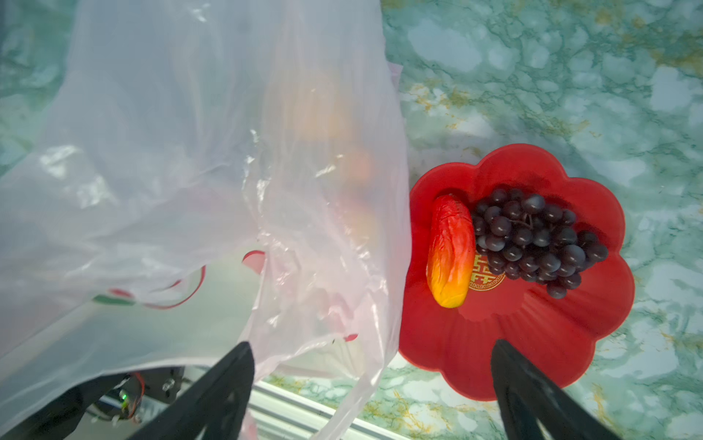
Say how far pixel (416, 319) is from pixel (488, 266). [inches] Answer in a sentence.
The vector from pixel (416, 319) to pixel (488, 266) has a length of 4.1 in.
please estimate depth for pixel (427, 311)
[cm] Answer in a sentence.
Pixel (427, 311) appears at a camera distance of 30.1 cm.
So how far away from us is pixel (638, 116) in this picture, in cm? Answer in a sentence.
Measured from the camera, pixel (638, 116) is 27.3 cm away.
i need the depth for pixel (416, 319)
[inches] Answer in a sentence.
From the lens, pixel (416, 319) is about 11.5 in away.
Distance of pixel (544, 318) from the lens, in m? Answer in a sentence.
Seen from the camera, pixel (544, 318) lies at a depth of 0.285 m.
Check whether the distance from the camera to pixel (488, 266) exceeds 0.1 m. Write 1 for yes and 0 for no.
1
